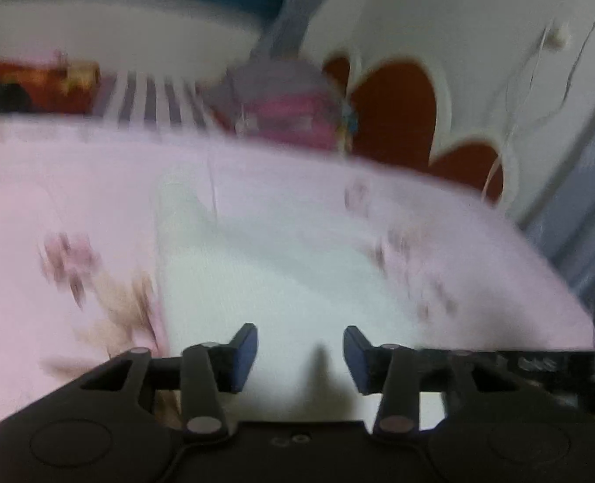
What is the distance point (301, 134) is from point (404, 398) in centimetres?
132.6

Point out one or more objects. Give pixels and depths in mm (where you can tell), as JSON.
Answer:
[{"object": "pale white garment", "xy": [274, 273]}, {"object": "pink floral sheet", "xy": [68, 202], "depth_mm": 247}]

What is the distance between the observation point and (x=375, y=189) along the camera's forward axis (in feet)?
1.86

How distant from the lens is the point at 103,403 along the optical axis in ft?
0.20

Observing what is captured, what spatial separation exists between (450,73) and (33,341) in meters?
1.54

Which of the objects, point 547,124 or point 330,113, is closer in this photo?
point 547,124

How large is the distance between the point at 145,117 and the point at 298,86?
68.3 centimetres

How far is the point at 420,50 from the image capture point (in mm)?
1295

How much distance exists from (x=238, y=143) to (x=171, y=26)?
1468mm

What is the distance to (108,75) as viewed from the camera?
52.04 inches

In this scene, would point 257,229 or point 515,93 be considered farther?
point 515,93

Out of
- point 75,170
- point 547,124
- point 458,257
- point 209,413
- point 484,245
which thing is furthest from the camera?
point 547,124

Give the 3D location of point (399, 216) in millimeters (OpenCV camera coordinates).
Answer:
(171, -43, 525)

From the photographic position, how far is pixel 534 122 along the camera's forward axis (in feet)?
2.88

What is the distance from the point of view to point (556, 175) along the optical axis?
2.683 feet

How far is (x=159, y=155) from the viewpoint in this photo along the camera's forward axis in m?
0.37

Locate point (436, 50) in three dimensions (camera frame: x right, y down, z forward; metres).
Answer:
(0.635, -0.893, 1.220)

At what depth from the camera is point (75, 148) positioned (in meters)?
0.31
